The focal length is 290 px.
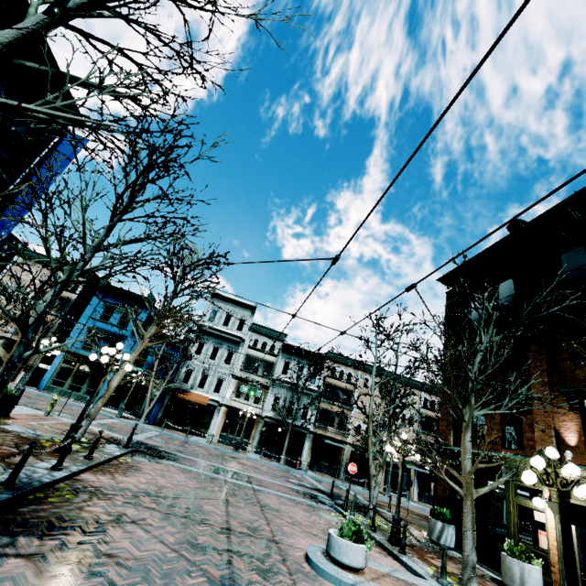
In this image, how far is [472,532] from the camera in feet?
27.7

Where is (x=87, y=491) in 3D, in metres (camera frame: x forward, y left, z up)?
(7.28, 5.11, -4.92)

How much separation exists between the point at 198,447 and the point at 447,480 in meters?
18.0

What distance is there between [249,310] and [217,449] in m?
14.4

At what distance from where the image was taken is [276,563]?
6.46m

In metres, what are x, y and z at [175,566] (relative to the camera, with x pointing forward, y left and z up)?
(5.15, 2.07, -4.80)

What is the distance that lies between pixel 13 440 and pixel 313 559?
31.4 ft

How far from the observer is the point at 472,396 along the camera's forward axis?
33.2 ft

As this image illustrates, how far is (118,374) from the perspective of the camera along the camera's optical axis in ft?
37.4

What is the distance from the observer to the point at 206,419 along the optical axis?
28.2 metres

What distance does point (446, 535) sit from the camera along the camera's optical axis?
12234 mm

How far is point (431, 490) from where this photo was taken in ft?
101

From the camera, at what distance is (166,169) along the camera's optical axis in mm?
8188

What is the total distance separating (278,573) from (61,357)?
29.9 meters

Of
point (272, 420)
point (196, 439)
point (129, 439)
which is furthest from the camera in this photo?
point (272, 420)

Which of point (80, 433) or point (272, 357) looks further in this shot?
point (272, 357)

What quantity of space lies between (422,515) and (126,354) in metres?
23.4

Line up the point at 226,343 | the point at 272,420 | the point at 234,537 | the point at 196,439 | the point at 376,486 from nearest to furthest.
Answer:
the point at 234,537 → the point at 376,486 → the point at 196,439 → the point at 272,420 → the point at 226,343

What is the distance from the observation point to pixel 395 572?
7.64 m

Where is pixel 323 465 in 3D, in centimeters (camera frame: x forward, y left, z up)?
(2920, -306, -1720)

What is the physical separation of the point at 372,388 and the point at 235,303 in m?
21.4

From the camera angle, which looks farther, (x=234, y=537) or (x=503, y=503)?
(x=503, y=503)

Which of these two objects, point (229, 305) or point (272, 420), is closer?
point (272, 420)
